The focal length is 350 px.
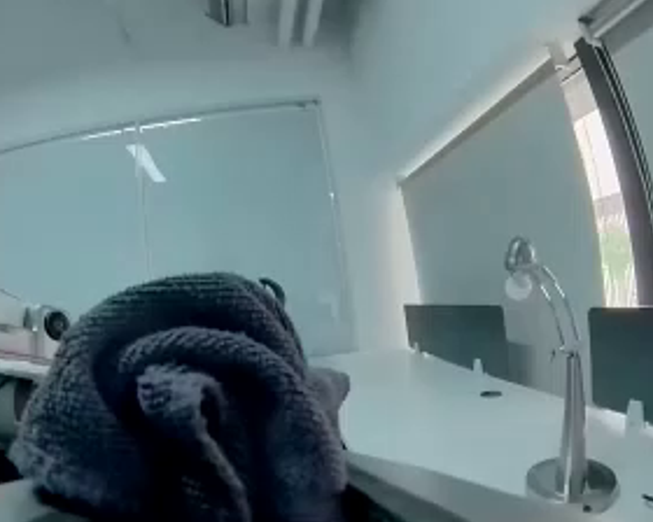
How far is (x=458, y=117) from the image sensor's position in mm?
1404

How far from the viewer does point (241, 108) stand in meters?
2.14

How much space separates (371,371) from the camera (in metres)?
1.54

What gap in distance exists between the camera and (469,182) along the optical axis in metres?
1.52

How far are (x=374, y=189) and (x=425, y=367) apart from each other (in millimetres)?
1195

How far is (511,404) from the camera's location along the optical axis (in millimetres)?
916

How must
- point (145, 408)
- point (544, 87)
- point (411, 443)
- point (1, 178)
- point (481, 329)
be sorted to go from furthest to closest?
point (1, 178) → point (481, 329) → point (544, 87) → point (411, 443) → point (145, 408)

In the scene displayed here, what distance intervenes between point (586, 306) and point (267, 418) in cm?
121.1

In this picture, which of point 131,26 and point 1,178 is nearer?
point 1,178

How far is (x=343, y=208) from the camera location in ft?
7.25

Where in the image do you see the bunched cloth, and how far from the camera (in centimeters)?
(185, 401), 6.4 centimeters

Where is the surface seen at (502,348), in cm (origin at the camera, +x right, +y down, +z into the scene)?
(58.9, 28.0, 111.6)

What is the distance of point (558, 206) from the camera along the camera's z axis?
3.472 feet

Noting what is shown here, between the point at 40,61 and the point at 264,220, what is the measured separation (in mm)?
2113

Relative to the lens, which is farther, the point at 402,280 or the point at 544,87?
the point at 402,280

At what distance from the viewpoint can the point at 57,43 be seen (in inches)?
75.79

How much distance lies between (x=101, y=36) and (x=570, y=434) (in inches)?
123.94

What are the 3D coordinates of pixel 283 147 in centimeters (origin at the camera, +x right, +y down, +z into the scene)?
(-26.1, -72.1, 217.6)
